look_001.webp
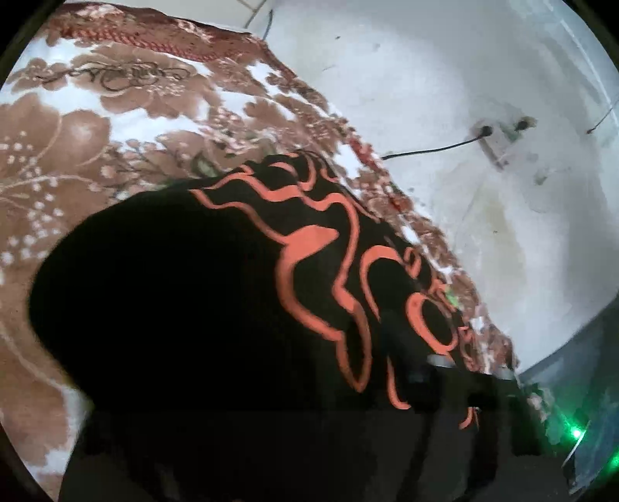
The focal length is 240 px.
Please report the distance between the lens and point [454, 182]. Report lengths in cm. It's roughly 66.8 centimeters from the lens.
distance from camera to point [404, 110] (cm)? Approximately 62.7 centimeters.
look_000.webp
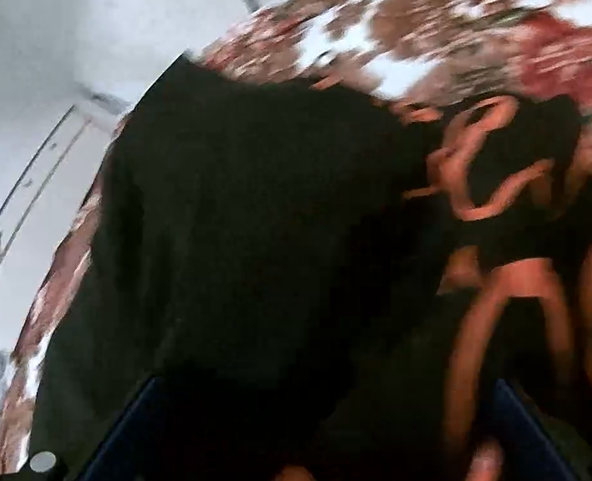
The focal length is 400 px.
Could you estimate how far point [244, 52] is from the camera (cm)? Looks like 66.3 centimeters.
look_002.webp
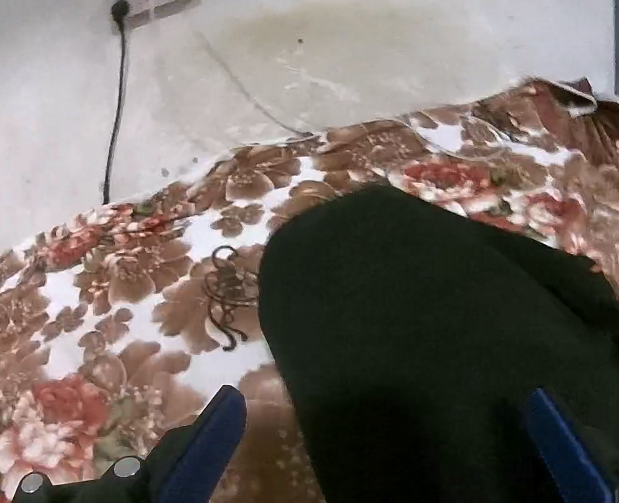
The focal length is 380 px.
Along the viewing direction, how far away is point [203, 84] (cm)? Estimated at 67.5 centimeters.
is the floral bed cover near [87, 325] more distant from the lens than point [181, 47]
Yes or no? No.
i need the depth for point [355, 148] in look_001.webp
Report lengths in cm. It's roughly 59.5 centimeters from the lens.
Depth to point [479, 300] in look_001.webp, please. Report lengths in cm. The camera is 71.5 centimeters from point [479, 300] in look_001.webp.
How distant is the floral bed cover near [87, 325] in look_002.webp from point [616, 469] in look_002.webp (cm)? ~54.1 centimeters
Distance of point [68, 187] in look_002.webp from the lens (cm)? It's about 68.1 centimeters away.
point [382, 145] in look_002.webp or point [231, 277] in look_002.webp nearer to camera Point [231, 277] in look_002.webp, I think.
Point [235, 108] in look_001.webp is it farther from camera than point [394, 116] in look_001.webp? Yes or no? No.
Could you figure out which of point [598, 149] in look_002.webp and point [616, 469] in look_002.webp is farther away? Point [598, 149] in look_002.webp is deeper.
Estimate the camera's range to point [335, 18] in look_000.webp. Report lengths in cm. Its depth is about 50.4 centimeters.
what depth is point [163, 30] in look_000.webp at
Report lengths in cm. I'd estimate 84.6 centimeters.
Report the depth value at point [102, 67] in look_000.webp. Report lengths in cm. Point [102, 67] in look_000.webp sits about 104.1 centimeters away.
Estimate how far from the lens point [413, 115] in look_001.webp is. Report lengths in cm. I'd estimate 62.5 centimeters.
